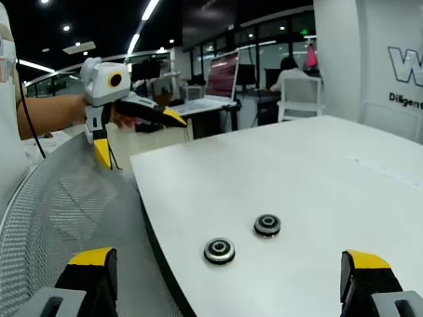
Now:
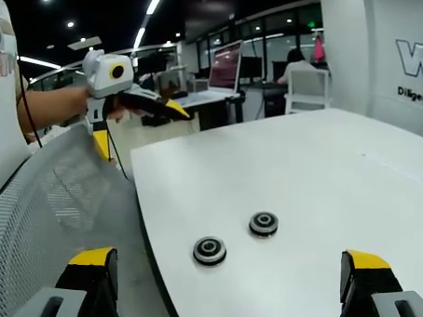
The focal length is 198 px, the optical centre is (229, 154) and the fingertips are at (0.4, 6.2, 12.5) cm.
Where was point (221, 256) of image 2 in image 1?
[230, 256]
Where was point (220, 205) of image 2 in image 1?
[224, 209]
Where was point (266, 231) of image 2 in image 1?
[270, 231]
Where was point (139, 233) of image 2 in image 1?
[145, 237]
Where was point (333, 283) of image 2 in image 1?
[334, 281]
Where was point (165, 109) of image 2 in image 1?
[162, 117]
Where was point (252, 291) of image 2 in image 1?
[261, 287]
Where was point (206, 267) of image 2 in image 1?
[216, 266]
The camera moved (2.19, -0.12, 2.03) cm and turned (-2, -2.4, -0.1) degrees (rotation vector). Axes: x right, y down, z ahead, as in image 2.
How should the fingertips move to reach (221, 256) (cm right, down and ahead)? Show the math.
Match in image 1: (230, 256)
Lens distortion: too large to triangulate
Depth by eye ≈ 22.4 cm
Right of the camera ≈ -1.1 cm
Down from the camera ≈ 12.8 cm
From the fingertips = (right, down, depth) - fingertips = (-1.1, 12.8, 22.4) - (0.4, 6.2, 12.5) = (-1.5, 6.6, 9.9) cm
Is that point where the fingertips would close? no
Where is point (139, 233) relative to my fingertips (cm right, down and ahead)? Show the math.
Match in image 1: (145, 237)
Lens distortion: too large to triangulate
Depth by eye ≈ 29.1 cm
Right of the camera ≈ -15.4 cm
Down from the camera ≈ 13.5 cm
From the fingertips = (right, down, depth) - fingertips = (-15.4, 13.5, 29.1) - (0.4, 6.2, 12.5) = (-15.8, 7.3, 16.6) cm
Is that point where the fingertips would close? no
